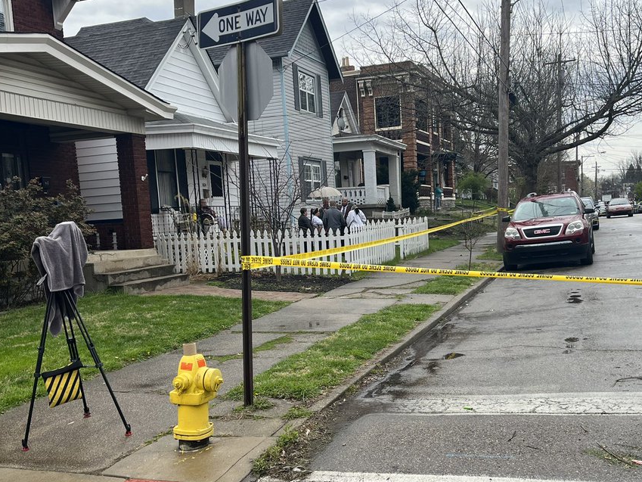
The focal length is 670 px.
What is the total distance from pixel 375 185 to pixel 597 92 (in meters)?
10.2

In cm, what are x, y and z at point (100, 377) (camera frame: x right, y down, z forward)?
(-227, 141, 698)

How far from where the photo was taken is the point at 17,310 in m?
11.0

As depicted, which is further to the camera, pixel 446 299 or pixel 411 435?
pixel 446 299

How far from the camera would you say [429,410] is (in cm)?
541

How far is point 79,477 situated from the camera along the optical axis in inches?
174

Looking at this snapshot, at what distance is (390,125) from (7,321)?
33516 mm

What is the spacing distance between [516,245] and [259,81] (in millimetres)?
10708

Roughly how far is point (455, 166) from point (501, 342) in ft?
154

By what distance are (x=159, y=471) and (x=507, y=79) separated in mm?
16801

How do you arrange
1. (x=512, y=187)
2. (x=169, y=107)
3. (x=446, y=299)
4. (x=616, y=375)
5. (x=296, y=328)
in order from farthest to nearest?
(x=512, y=187), (x=169, y=107), (x=446, y=299), (x=296, y=328), (x=616, y=375)

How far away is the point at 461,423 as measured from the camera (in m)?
4.97

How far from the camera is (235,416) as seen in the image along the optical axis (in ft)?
17.9

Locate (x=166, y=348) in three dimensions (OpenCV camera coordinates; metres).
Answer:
(-1.87, 1.31, 8.21)

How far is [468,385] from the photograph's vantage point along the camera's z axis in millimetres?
6107

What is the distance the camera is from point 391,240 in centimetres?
1583

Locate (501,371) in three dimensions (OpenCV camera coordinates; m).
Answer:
(1.80, 1.30, 6.52)

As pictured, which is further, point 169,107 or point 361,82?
point 361,82

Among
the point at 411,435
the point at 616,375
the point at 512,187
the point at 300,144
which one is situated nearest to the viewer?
the point at 411,435

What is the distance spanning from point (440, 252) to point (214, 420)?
15.8 m

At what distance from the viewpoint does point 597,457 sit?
13.4 feet

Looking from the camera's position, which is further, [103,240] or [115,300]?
[103,240]

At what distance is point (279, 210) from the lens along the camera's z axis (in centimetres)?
1481
